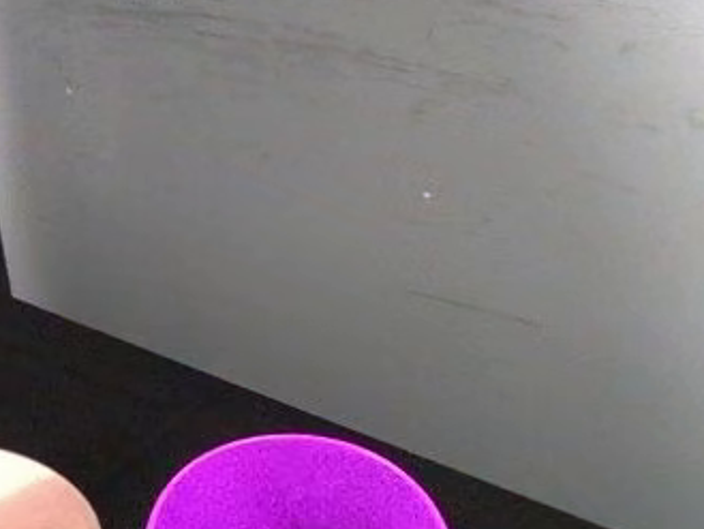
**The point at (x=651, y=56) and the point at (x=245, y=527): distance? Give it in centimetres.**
The distance is about 54.9 centimetres.

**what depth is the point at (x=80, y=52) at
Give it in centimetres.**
Somewhere near 84.3 centimetres.

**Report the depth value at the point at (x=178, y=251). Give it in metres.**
Around 0.867 metres.

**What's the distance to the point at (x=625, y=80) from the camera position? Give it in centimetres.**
Somewhere near 63.3 centimetres.

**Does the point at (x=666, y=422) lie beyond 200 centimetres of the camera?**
No

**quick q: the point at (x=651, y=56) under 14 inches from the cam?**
No

